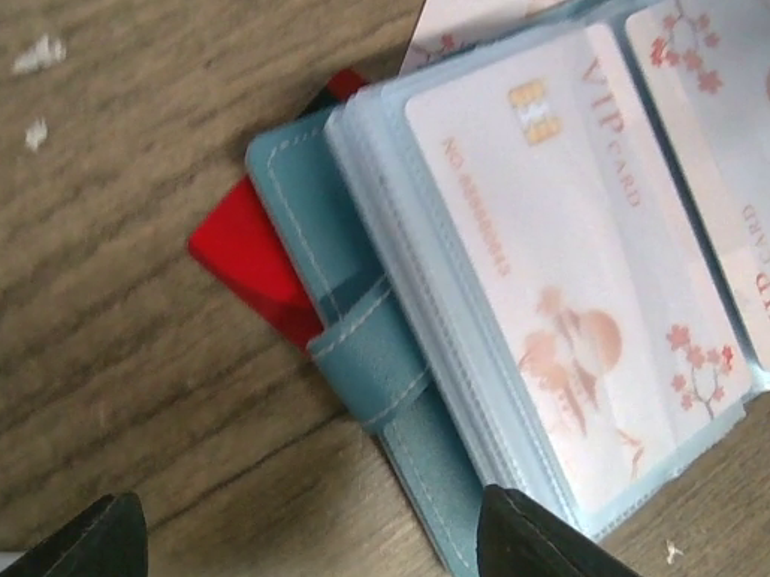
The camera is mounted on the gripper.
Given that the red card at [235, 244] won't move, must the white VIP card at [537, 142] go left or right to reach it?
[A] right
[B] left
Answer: B
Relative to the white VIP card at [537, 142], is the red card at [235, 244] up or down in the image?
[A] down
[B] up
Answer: A
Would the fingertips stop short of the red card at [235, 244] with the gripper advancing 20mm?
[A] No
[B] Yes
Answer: B
